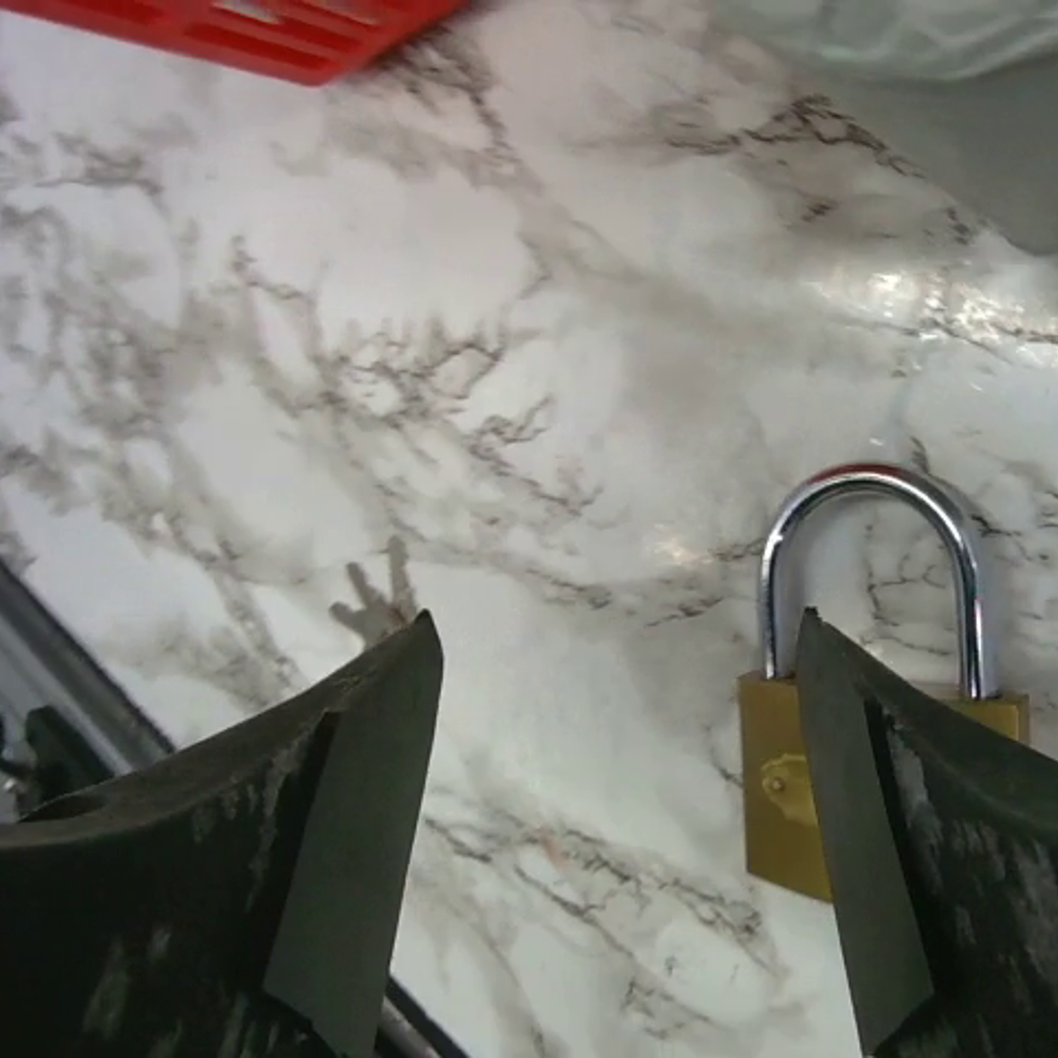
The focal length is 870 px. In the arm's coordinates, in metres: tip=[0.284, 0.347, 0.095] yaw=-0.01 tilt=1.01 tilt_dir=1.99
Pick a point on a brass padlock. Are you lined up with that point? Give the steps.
Brass padlock: at (781, 816)
Going straight down, the gripper lands at: (793, 614)
Gap right in the image ≈ -0.001 m
Gap up in the image ≈ -0.047 m
Image right, in the arm's axes = (cos(yaw), sin(yaw)) = (cos(-0.01), sin(-0.01)) = (1.000, -0.010)
Image up, in the arm's axes = (-sin(yaw), cos(yaw)) = (0.010, 1.000)
Move = gap right × image right + gap up × image up = -0.001 × (1.000, -0.010) + (-0.047) × (0.010, 1.000) = (-0.001, -0.047) m
New position = tip + move = (0.284, 0.347) + (-0.001, -0.047) = (0.283, 0.300) m
Length of the move = √((-0.001)² + (-0.047)²) = 0.047 m
Lined up (within 0.02 m)? 0.047 ≥ 0.02, so no
